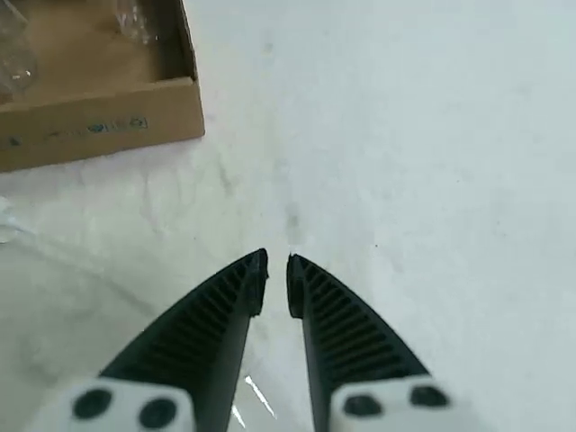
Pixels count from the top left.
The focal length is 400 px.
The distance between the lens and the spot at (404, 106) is 292 millimeters.
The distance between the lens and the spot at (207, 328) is 99 millimeters.
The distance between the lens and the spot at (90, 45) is 283 millimeters.
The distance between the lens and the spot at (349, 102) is 290 millimeters.
